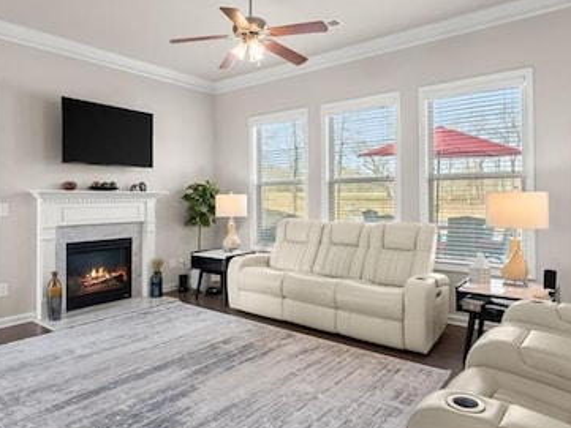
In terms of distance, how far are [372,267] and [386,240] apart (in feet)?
0.98

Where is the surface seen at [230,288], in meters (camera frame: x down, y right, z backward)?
(0.83, -0.65, -4.88)

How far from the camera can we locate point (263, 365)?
3.30 metres

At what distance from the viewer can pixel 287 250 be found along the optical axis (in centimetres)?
498

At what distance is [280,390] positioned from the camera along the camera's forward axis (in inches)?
114

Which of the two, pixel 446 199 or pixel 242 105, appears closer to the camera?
pixel 446 199

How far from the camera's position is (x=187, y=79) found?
5.92m

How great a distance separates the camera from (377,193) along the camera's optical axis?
5.10 metres

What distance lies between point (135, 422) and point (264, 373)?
1.01 metres

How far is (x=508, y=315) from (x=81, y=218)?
4097 millimetres

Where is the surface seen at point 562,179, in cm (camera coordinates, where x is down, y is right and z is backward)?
(-31, 236, -398)

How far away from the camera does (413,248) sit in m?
4.22

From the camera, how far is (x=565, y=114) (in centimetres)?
393

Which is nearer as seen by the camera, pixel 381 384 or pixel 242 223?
pixel 381 384

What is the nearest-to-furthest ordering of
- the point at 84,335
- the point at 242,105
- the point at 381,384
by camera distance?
the point at 381,384 < the point at 84,335 < the point at 242,105

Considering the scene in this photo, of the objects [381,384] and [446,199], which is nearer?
[381,384]

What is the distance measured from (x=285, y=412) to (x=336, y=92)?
3789 millimetres

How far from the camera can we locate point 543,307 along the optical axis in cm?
272

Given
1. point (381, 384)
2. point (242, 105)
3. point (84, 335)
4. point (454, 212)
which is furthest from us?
point (242, 105)

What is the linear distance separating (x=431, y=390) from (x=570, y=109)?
2686 millimetres

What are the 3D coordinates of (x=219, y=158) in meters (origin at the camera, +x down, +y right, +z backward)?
(-0.84, -1.03, -6.44)

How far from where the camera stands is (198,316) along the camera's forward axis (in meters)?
4.53

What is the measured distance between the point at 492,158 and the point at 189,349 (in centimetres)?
333
